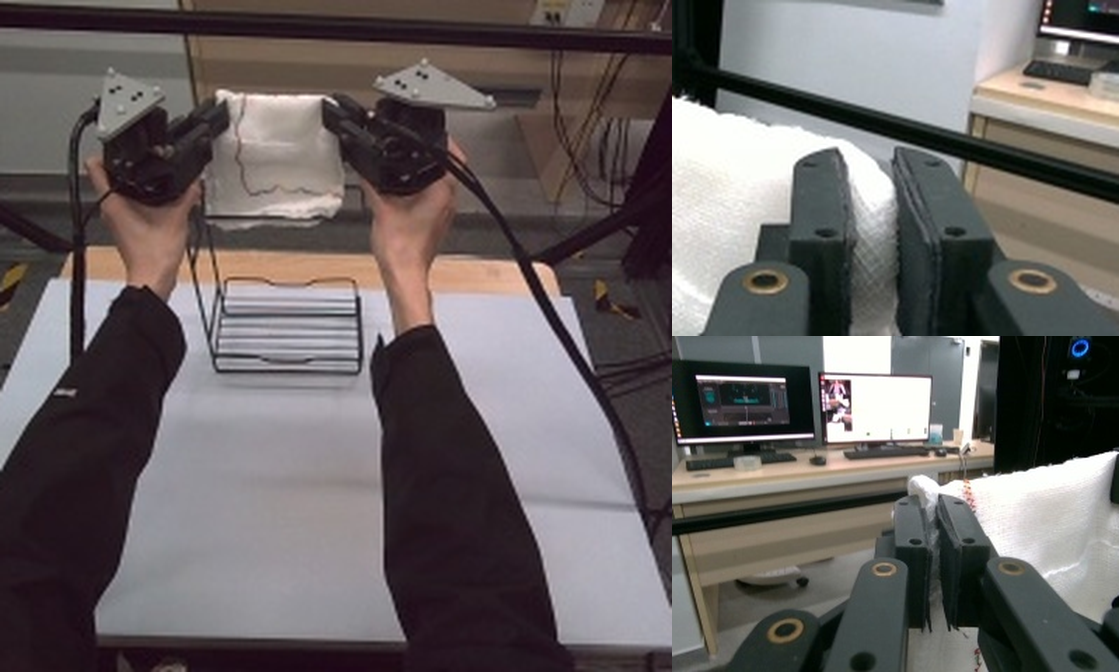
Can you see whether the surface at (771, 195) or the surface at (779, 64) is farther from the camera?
The surface at (779, 64)

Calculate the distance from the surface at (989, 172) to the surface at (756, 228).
About 1.30 m

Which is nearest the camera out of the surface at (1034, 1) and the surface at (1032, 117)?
The surface at (1032, 117)

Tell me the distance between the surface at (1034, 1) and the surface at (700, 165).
About 1.51 m

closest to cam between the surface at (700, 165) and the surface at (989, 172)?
The surface at (700, 165)

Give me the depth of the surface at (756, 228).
About 0.13 m

